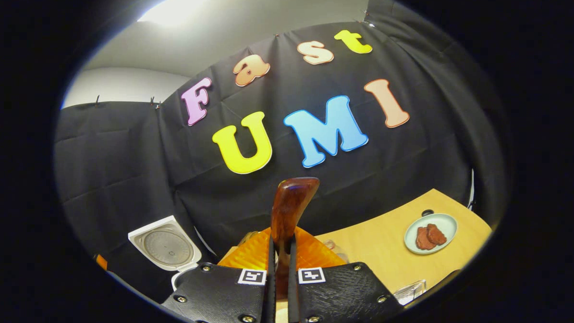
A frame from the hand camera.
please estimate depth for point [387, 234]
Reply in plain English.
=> Estimated at 44.5 centimetres.
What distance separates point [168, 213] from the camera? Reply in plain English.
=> 86.5 centimetres from the camera.
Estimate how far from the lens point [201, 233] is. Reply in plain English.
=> It's about 99.0 centimetres away.
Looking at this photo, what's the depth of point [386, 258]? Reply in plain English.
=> About 32.7 centimetres.
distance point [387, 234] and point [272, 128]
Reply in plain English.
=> About 79.7 centimetres.
